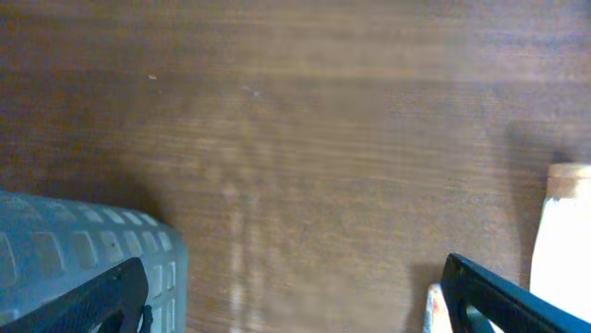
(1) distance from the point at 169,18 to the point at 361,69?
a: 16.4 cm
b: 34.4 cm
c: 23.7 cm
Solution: c
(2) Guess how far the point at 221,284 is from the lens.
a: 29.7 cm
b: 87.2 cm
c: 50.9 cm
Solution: a
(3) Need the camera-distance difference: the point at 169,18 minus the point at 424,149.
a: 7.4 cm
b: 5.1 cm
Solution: a
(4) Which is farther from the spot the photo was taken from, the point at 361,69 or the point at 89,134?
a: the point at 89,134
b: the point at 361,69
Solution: a
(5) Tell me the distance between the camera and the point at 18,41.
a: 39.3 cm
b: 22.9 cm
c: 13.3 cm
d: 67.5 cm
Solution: a
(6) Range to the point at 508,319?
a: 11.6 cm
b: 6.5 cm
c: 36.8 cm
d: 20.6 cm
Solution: b
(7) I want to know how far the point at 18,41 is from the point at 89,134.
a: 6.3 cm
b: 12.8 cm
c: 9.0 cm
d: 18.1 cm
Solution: d
